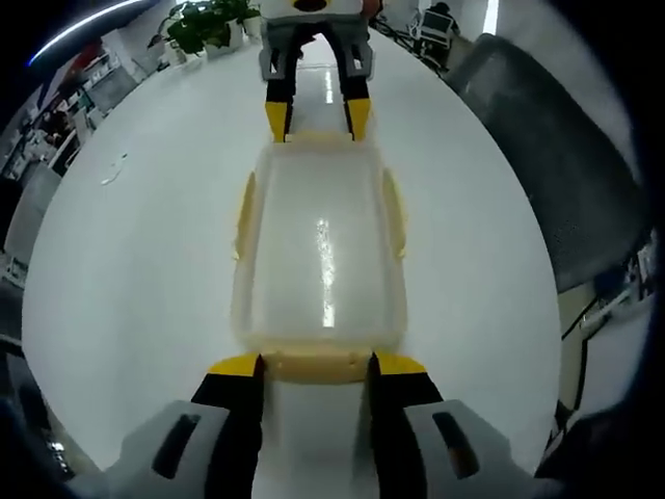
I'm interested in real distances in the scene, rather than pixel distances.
- What's the length of the vector from pixel 167,133 to pixel 309,229? Reply in plain English.
- Approximately 312 mm.
- Pixel 179,339 — depth? Reply in plain English.
- I'd say 129 mm.
- When you look at this picture and think about how far things are from the camera, which would you say is nearer, pixel 167,133 or pixel 195,96? Reply in plain English.
- Pixel 167,133, I think.
- So which is further, pixel 309,229 or pixel 304,347? Reply in plain English.
- Looks like pixel 309,229.
